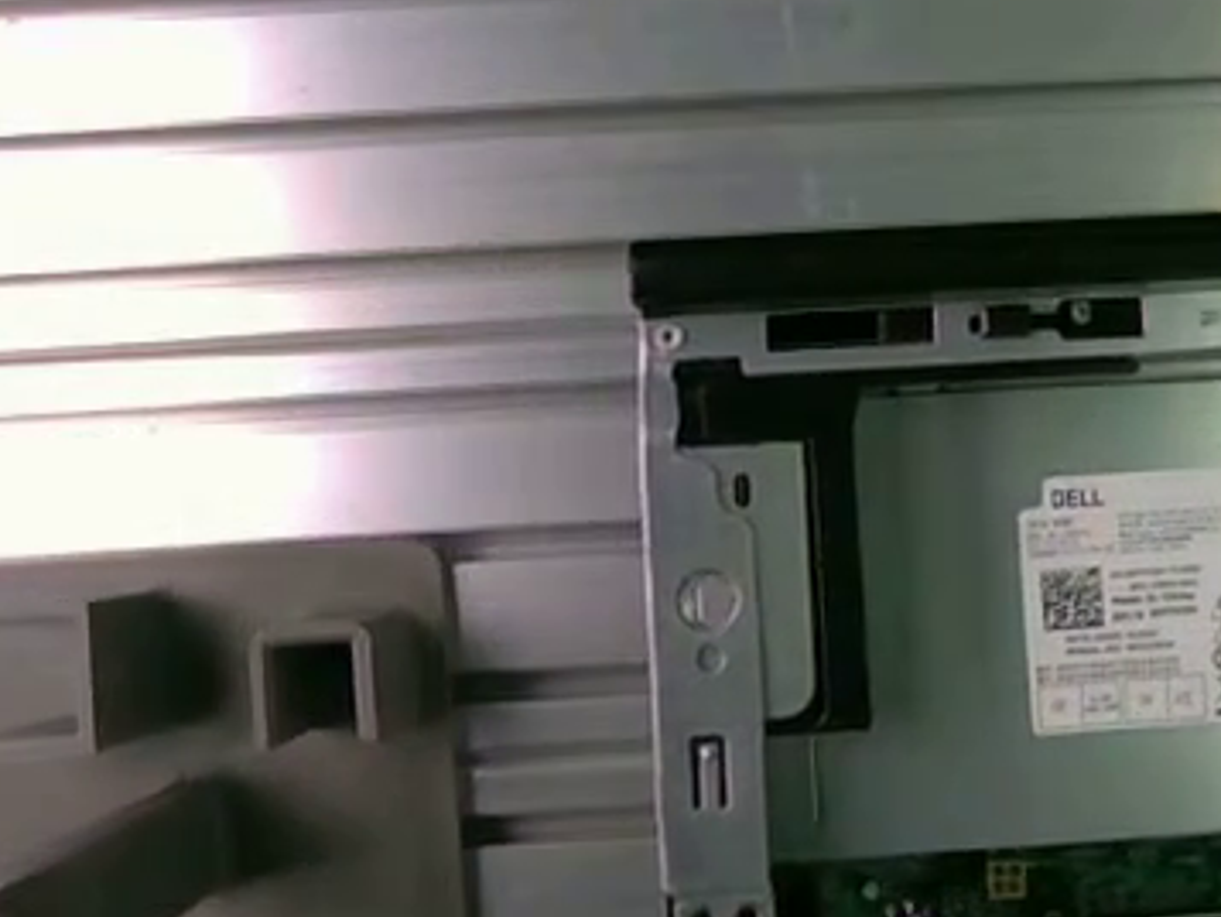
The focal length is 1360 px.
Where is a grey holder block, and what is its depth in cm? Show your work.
Location: (319, 675)
Endpoints: (250, 689), (427, 673)
Span in pixels = √((427 − 250)² + (689 − 673)²) = 178 px
Physical span ≈ 4.7 cm
Depth = focal length × physical span ÷ span in pixels = 1360 × 4.7 ÷ 178 = 35.9 cm
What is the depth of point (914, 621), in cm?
22.4
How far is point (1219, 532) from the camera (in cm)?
22.6
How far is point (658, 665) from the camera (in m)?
0.210
